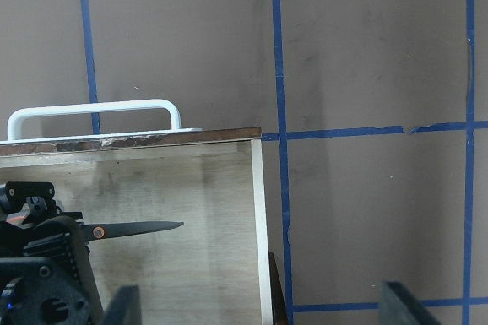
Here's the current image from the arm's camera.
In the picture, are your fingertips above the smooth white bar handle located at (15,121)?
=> no
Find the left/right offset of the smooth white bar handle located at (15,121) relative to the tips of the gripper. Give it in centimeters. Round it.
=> 22 centimeters to the left
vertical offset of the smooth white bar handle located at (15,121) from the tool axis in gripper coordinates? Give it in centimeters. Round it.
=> 6 centimeters up
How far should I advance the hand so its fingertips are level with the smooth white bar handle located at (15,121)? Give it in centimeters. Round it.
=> roughly 23 centimeters
